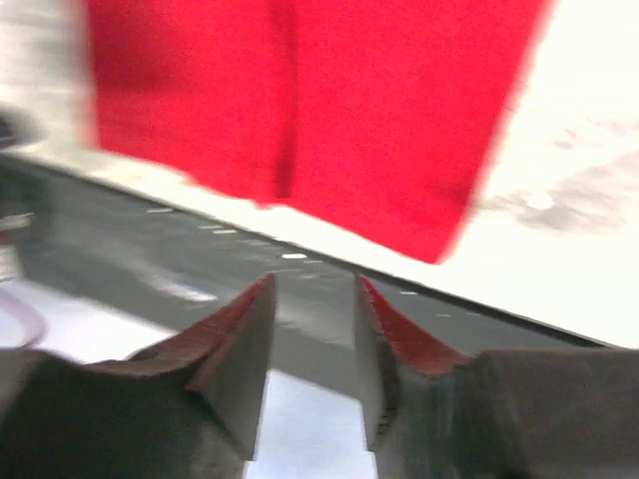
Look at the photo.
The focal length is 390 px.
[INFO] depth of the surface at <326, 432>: 35.1 cm
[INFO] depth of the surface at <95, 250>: 32.1 cm
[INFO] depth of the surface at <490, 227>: 22.2 cm
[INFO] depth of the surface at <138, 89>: 24.1 cm
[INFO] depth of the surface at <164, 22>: 21.3 cm
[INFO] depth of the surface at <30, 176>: 30.6 cm
